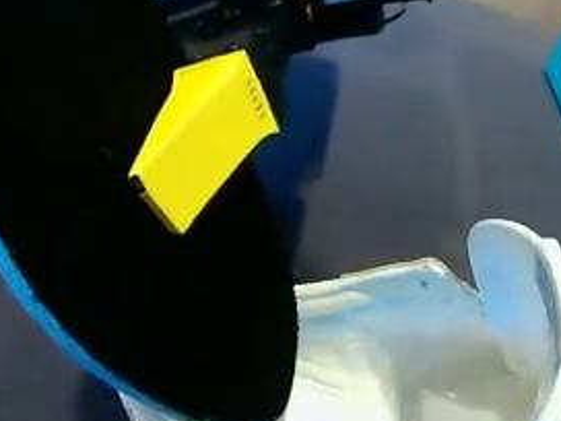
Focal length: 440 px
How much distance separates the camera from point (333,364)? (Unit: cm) Depth: 19.7 centimetres.
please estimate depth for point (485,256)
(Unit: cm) 13.3 centimetres from the camera.
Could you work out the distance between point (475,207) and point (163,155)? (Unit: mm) Around 312 millimetres, point to point.
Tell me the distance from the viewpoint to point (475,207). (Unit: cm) Roughly 33.9 centimetres from the viewpoint.
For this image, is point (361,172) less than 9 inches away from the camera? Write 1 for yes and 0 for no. 0
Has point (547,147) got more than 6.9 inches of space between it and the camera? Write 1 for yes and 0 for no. 1
